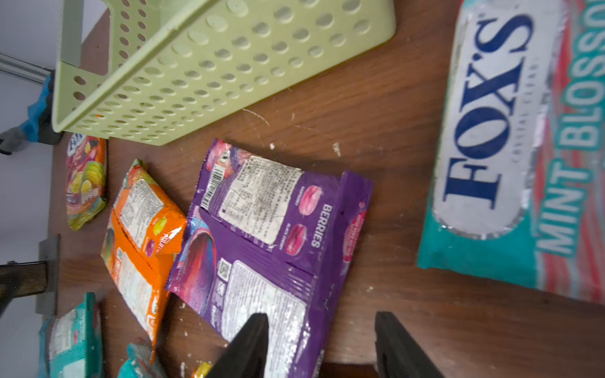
**Question:** which is nearer, the spot at pixel <217, 132> or the spot at pixel <341, 363>
**Answer:** the spot at pixel <341, 363>

**Question:** distance from camera to the spot at pixel <503, 352>?
**Answer:** 100mm

**Question:** Depth comparison between the spot at pixel <388, 73> and the spot at pixel <476, 6>: which is farther?
**Answer:** the spot at pixel <388, 73>

